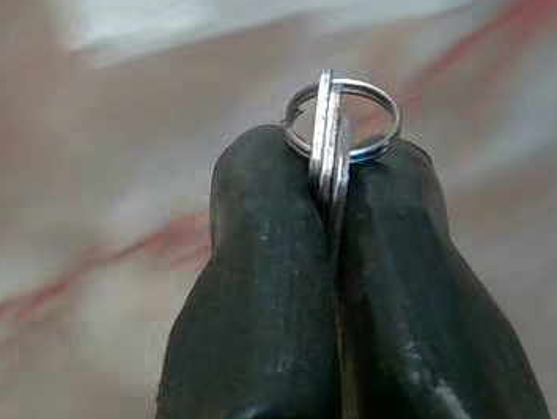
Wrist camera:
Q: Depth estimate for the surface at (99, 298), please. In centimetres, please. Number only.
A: 21.3
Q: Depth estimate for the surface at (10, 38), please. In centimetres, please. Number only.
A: 16.5
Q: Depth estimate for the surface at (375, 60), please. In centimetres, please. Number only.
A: 17.4
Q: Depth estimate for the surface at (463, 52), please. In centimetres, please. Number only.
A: 17.5
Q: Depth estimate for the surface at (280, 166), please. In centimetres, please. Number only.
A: 8.2
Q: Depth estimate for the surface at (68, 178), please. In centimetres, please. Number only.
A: 18.9
